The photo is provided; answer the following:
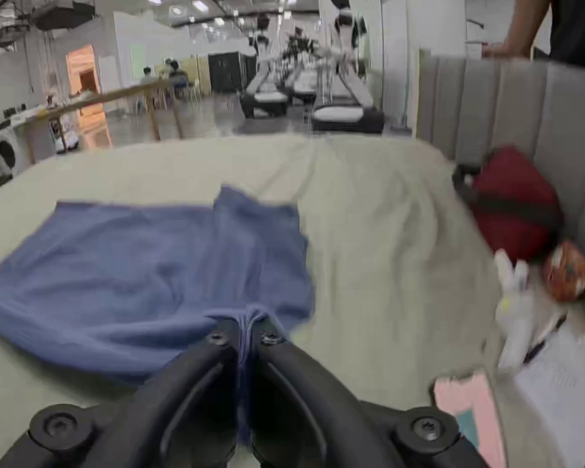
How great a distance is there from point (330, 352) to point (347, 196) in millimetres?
357

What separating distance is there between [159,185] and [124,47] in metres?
7.52

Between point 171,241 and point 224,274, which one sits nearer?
point 224,274

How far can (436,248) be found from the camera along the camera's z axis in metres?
0.40

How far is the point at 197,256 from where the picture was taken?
0.38 metres

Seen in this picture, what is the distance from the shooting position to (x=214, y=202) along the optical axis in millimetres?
512

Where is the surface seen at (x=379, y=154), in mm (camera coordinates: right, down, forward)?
(284, -244, 775)

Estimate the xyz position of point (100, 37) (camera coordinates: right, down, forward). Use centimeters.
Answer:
(-484.8, -523.9, 409.2)

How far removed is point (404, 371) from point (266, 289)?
0.20 m

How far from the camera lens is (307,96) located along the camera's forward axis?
169.17 inches

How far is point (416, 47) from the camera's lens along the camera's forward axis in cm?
225.3

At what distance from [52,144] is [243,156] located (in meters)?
2.94

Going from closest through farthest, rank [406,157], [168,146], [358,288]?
1. [358,288]
2. [406,157]
3. [168,146]

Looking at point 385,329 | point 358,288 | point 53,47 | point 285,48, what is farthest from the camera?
point 53,47

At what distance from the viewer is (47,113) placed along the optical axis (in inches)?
54.55

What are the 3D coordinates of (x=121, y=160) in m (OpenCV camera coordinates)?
(-0.648, -0.278, 0.811)

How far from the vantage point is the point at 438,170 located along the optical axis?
2.194 ft

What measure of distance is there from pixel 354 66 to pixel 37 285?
2642mm

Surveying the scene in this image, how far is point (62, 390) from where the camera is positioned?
0.18 m

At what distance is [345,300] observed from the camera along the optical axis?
1.067 feet

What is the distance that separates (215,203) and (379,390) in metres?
0.42

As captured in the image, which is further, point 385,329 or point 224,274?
point 224,274
